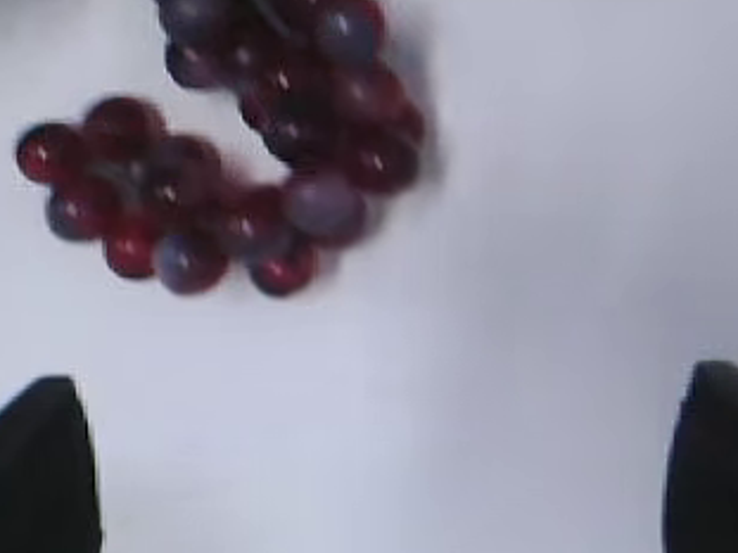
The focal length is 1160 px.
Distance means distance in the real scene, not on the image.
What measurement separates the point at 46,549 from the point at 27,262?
228 millimetres

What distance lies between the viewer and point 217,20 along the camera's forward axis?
0.873 ft

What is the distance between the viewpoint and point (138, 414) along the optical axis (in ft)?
1.093

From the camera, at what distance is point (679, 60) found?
1.026ft

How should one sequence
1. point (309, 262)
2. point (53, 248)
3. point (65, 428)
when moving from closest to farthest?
point (65, 428) → point (309, 262) → point (53, 248)

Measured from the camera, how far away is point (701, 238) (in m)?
0.322

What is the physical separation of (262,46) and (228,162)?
0.055 meters

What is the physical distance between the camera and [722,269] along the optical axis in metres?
0.324

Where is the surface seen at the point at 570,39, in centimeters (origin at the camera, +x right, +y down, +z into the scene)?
(5.5, -6.4, 31.2)

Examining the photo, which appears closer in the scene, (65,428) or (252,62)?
(65,428)

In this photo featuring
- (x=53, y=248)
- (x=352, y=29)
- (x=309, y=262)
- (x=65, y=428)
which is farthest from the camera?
(x=53, y=248)

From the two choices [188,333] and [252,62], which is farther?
[188,333]

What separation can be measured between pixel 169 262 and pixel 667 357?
143 mm

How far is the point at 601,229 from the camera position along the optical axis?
32.2 cm

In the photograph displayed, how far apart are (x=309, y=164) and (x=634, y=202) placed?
9.9 centimetres

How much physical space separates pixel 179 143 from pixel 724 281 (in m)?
0.155

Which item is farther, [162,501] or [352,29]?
[162,501]

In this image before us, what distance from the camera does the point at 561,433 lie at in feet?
1.094

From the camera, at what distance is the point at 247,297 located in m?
0.326

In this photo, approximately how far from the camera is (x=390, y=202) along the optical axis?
1.053 ft

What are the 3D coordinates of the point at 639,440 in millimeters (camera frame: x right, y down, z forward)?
(77, 47, 334)

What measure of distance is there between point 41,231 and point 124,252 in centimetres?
3.8

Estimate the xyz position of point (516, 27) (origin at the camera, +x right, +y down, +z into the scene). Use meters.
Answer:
(0.040, -0.067, 0.311)
